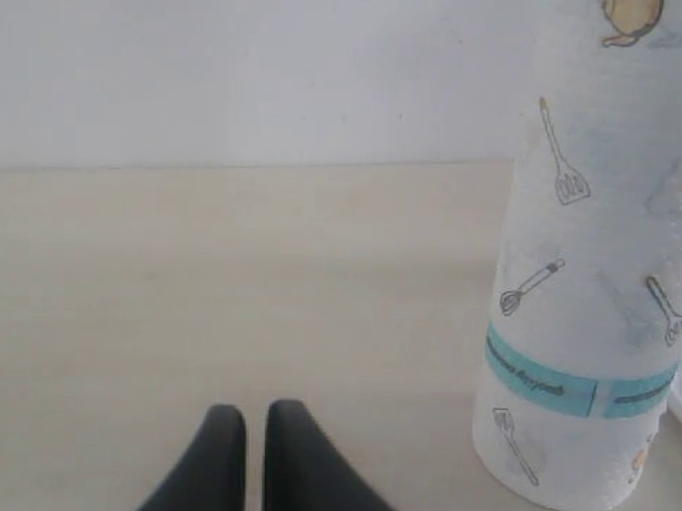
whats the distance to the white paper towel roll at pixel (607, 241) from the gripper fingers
20 cm, roughly.
